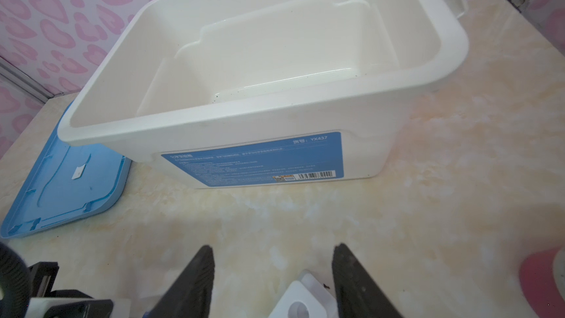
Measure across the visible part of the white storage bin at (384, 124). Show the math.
Physical size ≈ 32.5 cm
Edges: (93, 74), (468, 48)
Size in pixels = √((468 − 93)² + (74 − 48)²) = 376 px
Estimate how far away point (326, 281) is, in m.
0.23
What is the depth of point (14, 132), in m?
0.64
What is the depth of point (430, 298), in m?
0.20
